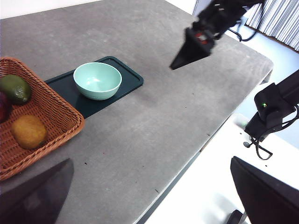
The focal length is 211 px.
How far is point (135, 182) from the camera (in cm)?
44.1
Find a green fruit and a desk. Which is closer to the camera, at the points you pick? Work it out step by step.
Green fruit: pixel (15, 89), depth ≈ 46.4 cm
Desk: pixel (154, 126), depth ≈ 55.2 cm
Comparison: 46.4 < 55.2
Closer: green fruit
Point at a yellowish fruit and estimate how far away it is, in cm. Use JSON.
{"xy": [29, 132], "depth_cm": 40.8}
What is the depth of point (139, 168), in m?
0.46
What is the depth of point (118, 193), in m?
0.42
